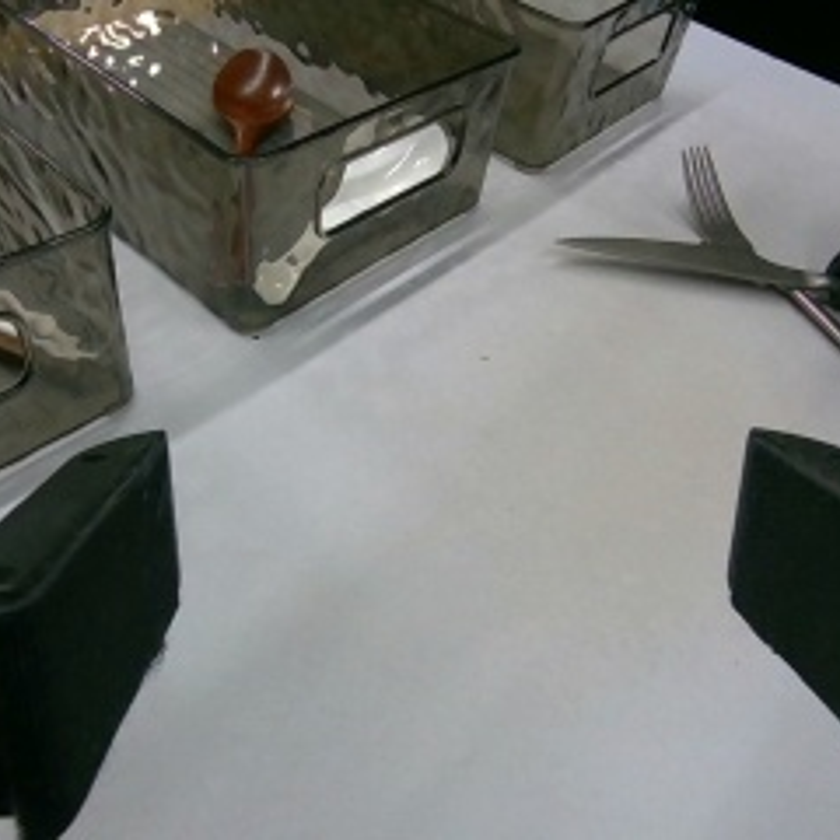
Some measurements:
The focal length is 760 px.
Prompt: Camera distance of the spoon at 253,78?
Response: Looks like 37.0 centimetres.

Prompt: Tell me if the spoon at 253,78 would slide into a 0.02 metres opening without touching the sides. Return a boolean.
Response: False

